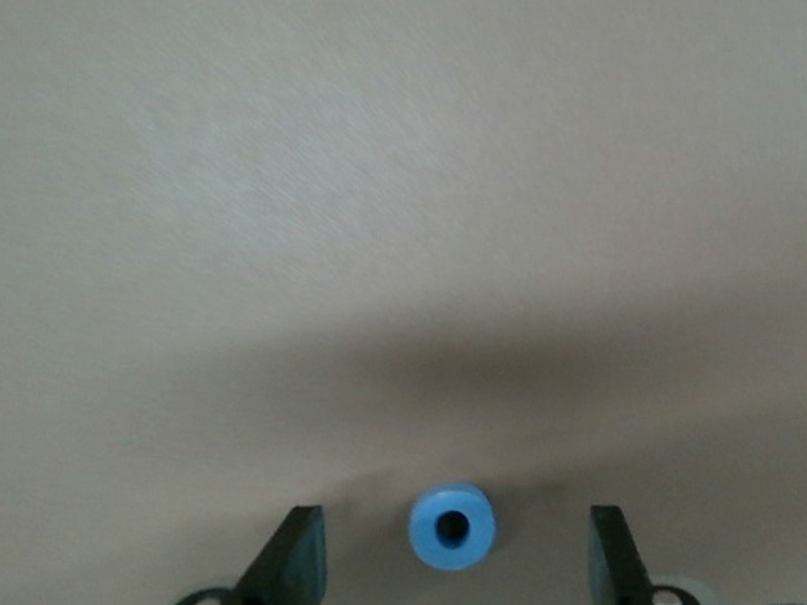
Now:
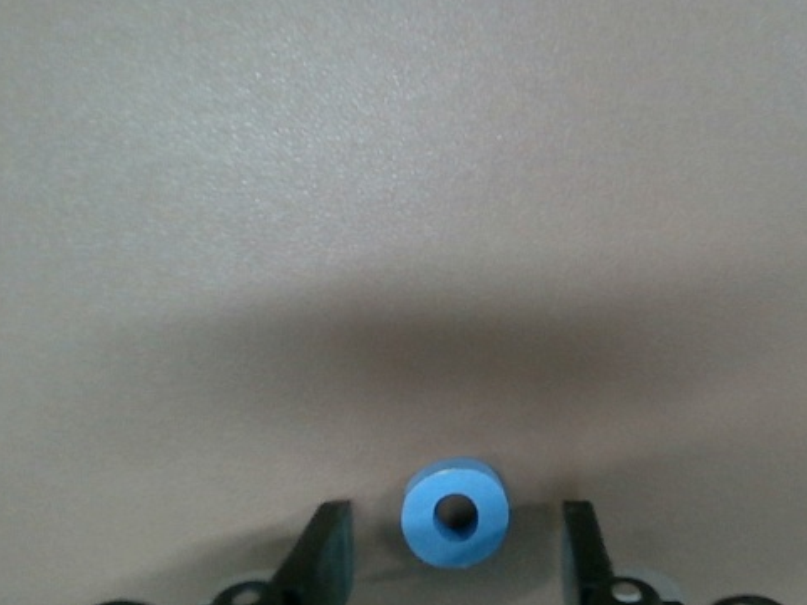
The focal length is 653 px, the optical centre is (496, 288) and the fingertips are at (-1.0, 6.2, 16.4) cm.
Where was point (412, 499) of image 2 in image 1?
[417, 514]
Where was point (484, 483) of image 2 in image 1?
[475, 501]
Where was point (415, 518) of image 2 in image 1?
[419, 529]
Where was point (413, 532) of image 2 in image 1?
[417, 539]
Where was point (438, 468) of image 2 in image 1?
[438, 490]
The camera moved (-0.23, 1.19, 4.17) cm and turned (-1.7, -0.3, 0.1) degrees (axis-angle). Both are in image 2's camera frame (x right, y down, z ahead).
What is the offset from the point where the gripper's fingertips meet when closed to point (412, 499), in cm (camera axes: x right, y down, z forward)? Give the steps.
In image 1: (417, 514)
Lens distortion: small
Corrected for the turn = (417, 514) rotated by (1.7, 0.3, -0.1) degrees = (422, 493)
Disparity in x = 422 - 412 = 10 px
Pixels from centre = 422 - 496 = -74 px
Depth = (focal length · move right - pixels from centre · move ahead) / disparity = (653 · (-0.23) - (-74) · 4.17) / 10 = (-150.19 - (-308.58)) / 10 = 158.39 / 10 = 15.8 cm
Right of the camera = (x - centre x) · depth / focal length = (412 - 496) · 15.8 / 653 = -2.0 cm
Down from the camera = (y - centre y) · depth / focal length = (499 - 288) · 15.8 / 653 = 5.1 cm
Offset = (right, down, depth) - fingertips = (-2.0, 5.1, 15.8) - (-1.0, 6.2, 16.4) = (-1.0, -1.1, -0.6) cm
Between the fingers? maybe
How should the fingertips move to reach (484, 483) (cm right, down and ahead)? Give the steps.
In image 1: (475, 501)
Lens distortion: small
Corrected for the turn = (475, 501) rotated by (1.7, 0.3, -0.1) degrees = (479, 480)
Disparity in x = 479 - 484 = -5 px, too small to triangulate
Depth ≈ 15.2 cm
Right of the camera = (x - centre x) · depth / focal length = (484 - 496) · 15.2 / 653 = -0.3 cm
Down from the camera = (y - centre y) · depth / focal length = (483 - 288) · 15.2 / 653 = 4.5 cm
Offset = (right, down, depth) - fingertips = (-0.3, 4.5, 15.2) - (-1.0, 6.2, 16.4) = (0.7, -1.7, -1.2) cm
Between the fingers? maybe
